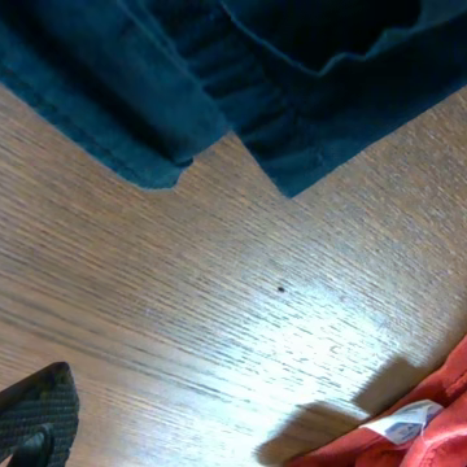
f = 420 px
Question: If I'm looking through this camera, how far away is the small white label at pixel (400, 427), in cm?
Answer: Somewhere near 20.4 cm.

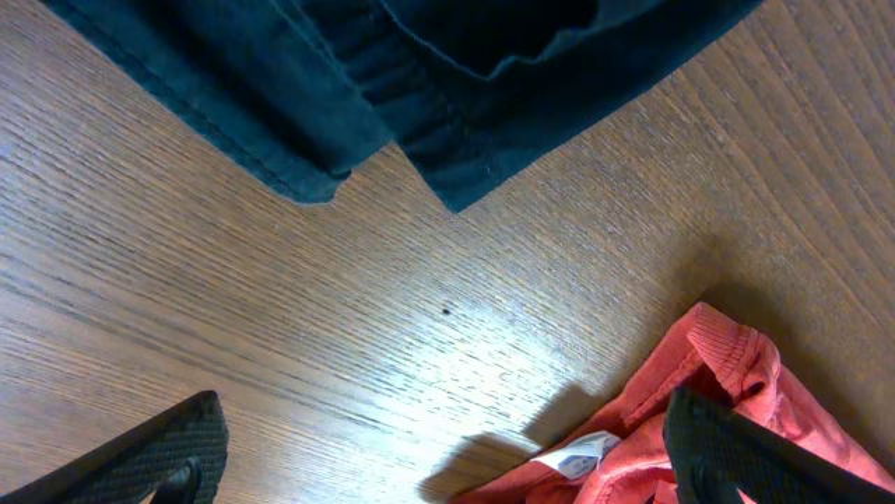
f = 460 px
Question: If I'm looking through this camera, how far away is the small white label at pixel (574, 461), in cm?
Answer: Somewhere near 20.4 cm.

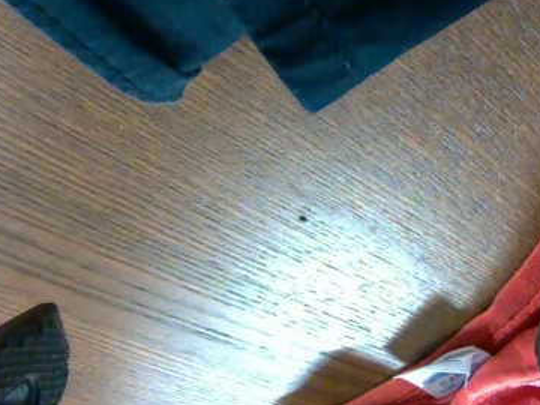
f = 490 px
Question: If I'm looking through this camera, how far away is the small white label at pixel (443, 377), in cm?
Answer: Somewhere near 20.3 cm.

